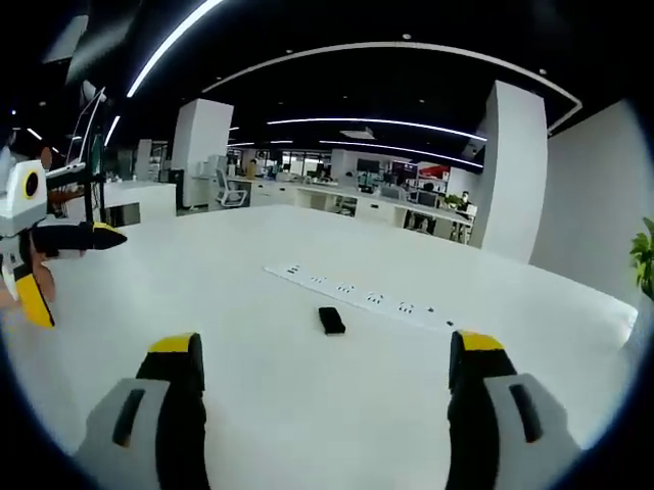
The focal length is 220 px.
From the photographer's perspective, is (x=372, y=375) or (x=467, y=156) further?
(x=467, y=156)

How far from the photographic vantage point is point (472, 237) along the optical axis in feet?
7.486

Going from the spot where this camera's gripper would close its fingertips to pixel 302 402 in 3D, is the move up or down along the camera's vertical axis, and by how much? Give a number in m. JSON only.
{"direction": "down", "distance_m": 0.054}

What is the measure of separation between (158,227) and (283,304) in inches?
17.52

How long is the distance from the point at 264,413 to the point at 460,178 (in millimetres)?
5497

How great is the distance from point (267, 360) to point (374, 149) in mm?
5402

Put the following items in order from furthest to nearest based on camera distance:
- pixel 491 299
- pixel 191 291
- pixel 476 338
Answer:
pixel 491 299, pixel 191 291, pixel 476 338

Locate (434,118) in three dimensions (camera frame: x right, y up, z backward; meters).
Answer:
(2.192, 2.513, -3.405)

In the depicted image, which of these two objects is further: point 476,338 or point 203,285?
point 203,285

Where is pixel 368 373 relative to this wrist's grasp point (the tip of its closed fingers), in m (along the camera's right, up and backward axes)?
(0.023, -0.051, -0.023)

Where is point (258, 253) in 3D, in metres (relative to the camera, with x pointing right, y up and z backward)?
(-0.120, -0.018, -0.368)

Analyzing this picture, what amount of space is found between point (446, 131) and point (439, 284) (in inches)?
189.23

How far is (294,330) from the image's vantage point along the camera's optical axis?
7.69 inches

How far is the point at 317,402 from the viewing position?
120mm

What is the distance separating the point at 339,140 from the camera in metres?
4.762

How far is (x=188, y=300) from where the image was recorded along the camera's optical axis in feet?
0.664

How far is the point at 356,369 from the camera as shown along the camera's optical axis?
6.10 inches

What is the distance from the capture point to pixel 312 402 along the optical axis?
0.119 meters

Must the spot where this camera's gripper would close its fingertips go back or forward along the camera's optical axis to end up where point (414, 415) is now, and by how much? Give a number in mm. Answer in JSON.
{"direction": "back", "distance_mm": 21}

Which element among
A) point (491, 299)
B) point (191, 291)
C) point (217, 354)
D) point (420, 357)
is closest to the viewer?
point (217, 354)

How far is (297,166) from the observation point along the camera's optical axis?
5066 mm

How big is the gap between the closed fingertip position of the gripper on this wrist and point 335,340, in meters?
0.070

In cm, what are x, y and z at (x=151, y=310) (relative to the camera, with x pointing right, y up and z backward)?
(-18.7, -7.2, -16.7)

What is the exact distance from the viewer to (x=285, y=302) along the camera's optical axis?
0.786 feet

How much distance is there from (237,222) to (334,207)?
296.5 cm

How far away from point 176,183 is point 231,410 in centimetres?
497.3

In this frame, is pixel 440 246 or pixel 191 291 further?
pixel 440 246
